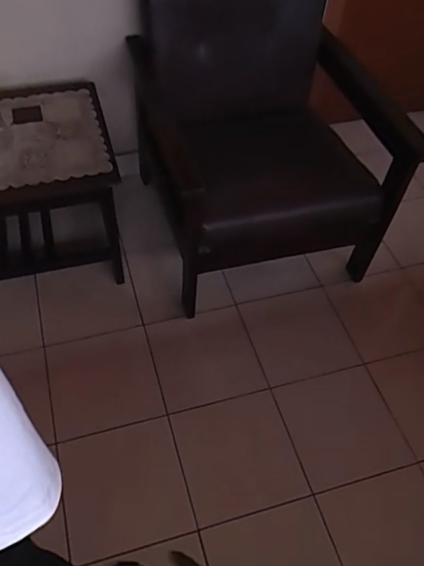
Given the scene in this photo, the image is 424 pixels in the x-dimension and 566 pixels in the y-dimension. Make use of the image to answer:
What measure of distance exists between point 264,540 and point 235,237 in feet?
2.393

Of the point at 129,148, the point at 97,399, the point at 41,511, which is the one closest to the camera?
the point at 41,511

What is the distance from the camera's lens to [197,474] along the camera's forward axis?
4.123 ft

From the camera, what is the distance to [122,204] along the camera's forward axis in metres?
1.712

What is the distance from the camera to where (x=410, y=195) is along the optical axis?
1826mm

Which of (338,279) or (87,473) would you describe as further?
(338,279)

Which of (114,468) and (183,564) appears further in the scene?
(114,468)

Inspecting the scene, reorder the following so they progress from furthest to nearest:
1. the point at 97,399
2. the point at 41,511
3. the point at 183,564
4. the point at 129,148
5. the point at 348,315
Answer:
the point at 129,148 > the point at 348,315 > the point at 97,399 > the point at 183,564 > the point at 41,511

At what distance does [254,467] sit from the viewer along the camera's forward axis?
1270 millimetres

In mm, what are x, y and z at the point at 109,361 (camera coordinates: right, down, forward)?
(-296, 228, 1444)

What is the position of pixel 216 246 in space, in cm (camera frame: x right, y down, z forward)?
(1.0, -9.3, 129.5)

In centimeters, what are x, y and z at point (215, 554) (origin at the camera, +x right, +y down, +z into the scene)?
(0.7, 61.6, 113.6)

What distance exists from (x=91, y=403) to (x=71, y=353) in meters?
0.173

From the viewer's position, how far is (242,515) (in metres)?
1.199

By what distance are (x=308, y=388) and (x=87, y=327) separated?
66.7 centimetres

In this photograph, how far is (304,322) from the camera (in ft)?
5.042

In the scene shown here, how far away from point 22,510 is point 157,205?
1.510m

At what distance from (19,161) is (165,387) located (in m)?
0.714

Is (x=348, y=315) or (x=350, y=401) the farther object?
(x=348, y=315)

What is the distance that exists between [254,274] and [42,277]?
647 millimetres

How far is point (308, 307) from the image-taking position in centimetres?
156.0

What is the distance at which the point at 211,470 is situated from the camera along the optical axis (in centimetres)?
126.4

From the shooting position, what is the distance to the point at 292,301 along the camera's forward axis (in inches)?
61.77
